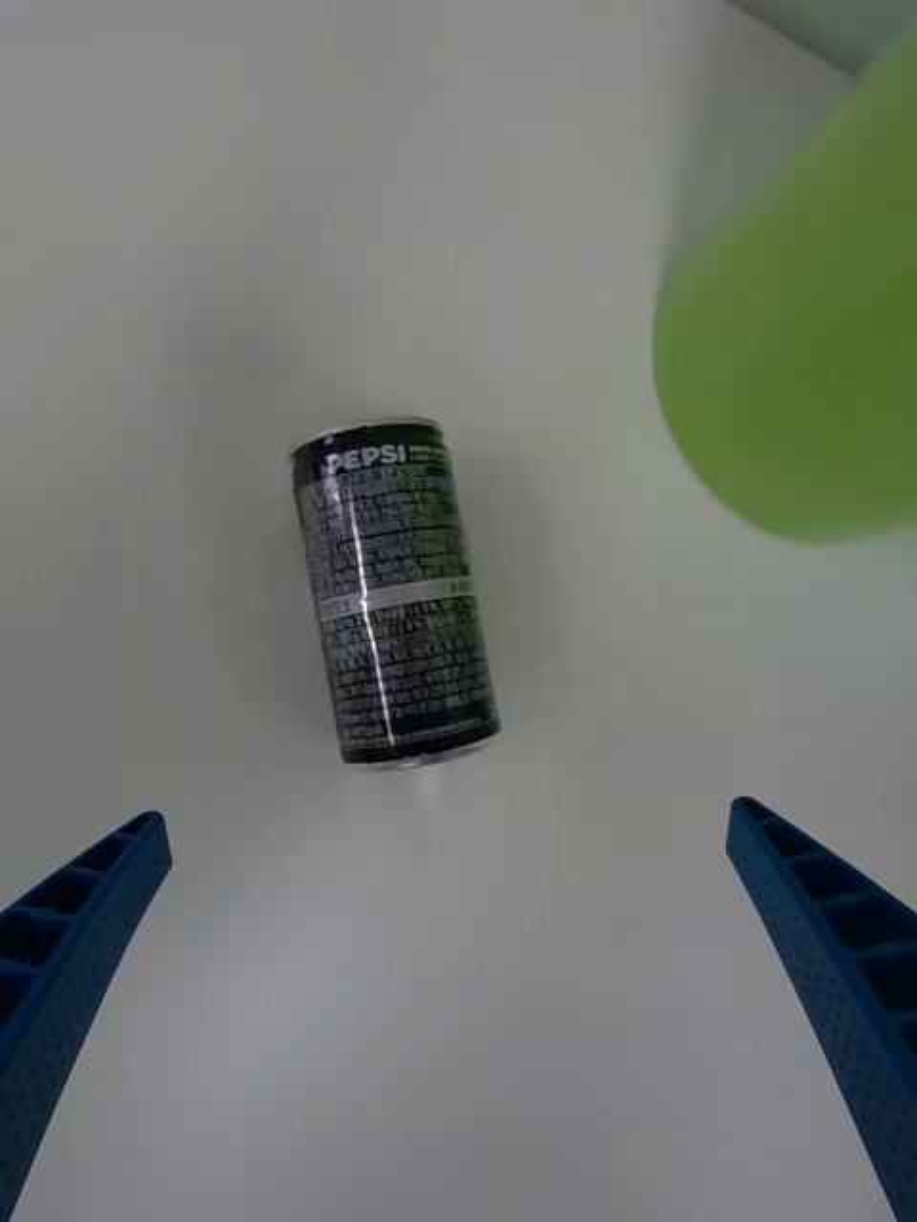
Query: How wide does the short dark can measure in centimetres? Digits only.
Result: 4.8
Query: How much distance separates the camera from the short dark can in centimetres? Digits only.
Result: 22.1
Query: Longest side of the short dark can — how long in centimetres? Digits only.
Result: 10.2
